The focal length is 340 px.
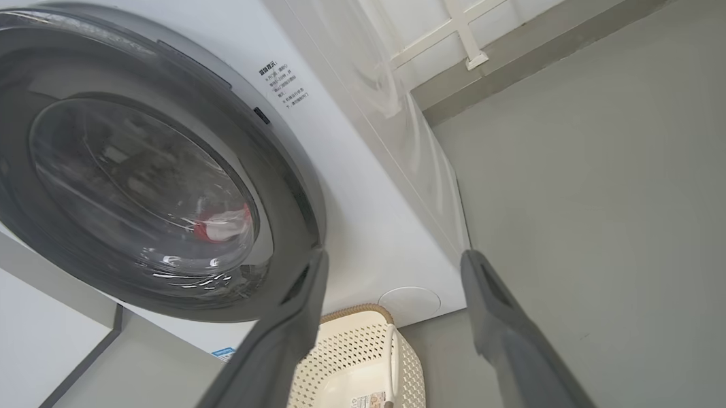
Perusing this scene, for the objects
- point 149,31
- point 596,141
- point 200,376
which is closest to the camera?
point 149,31

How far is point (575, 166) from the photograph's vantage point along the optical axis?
2.178 feet

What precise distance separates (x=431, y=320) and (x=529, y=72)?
2.805ft

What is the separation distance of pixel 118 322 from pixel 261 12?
1.844m

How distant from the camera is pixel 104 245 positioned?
53.0cm

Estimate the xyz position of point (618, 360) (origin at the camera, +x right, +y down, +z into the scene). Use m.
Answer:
(0.325, 0.197, 0.381)

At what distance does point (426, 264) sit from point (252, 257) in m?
0.253

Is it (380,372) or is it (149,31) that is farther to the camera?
(380,372)

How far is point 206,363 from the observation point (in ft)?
3.166

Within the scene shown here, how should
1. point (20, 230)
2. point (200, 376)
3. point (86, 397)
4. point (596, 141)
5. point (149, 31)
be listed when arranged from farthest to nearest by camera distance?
point (86, 397), point (200, 376), point (596, 141), point (20, 230), point (149, 31)

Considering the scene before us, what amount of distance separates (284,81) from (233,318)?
0.394m

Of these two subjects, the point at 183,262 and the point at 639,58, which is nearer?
the point at 183,262

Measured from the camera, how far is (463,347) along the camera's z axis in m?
0.528

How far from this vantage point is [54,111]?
39.7 cm

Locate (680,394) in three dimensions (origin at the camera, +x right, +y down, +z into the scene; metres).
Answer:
(0.355, 0.212, 0.320)

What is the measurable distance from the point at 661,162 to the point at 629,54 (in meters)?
0.434

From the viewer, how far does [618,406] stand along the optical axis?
1.139 ft

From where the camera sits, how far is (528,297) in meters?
0.519

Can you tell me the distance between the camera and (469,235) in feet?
2.297

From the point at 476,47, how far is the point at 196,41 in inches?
41.08

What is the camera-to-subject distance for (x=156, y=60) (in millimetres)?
307

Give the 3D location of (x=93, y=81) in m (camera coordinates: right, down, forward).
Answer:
(-0.263, -0.119, 0.345)

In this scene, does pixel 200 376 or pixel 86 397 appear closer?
pixel 200 376
